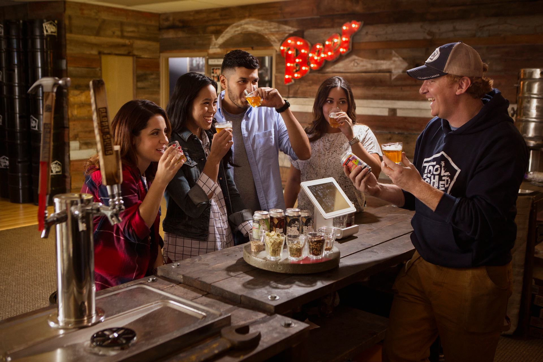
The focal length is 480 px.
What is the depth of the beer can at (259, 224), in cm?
206.1
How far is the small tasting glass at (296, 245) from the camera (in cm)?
198.5
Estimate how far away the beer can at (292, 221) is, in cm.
216.6
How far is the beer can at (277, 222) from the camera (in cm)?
212.9
